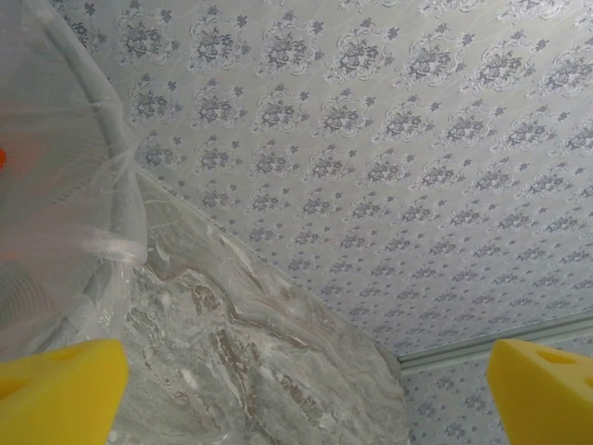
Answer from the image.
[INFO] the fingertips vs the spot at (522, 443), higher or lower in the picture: higher
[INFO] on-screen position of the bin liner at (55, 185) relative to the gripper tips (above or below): above
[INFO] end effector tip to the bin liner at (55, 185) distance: 0.17m
